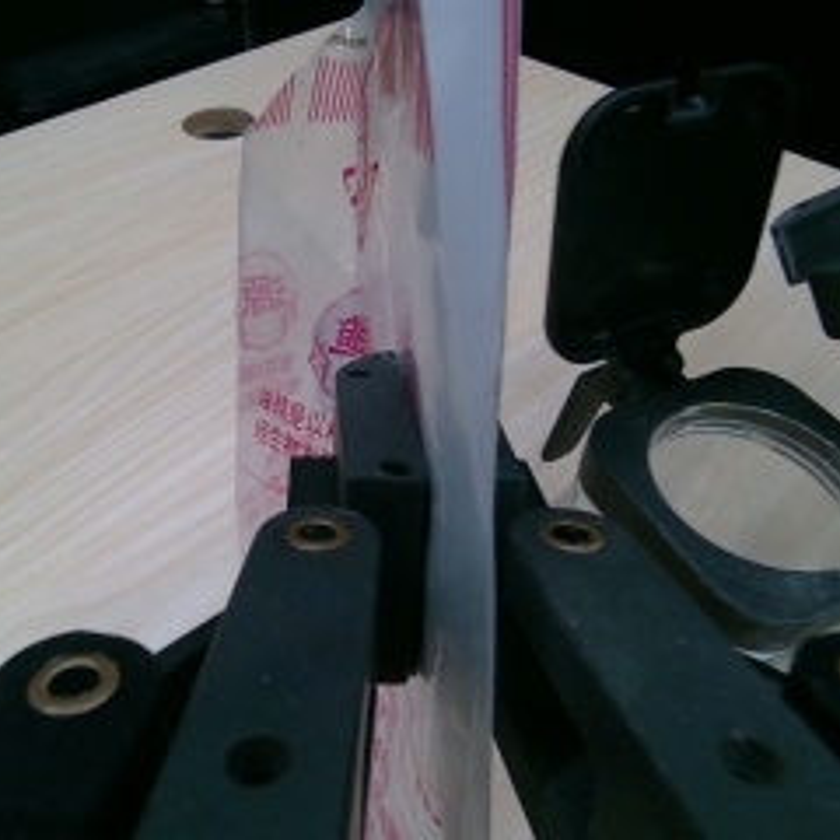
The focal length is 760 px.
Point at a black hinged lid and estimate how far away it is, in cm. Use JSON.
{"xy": [673, 155], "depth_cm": 19.3}
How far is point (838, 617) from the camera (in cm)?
17.8
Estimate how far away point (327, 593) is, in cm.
6.6
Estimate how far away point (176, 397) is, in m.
0.333
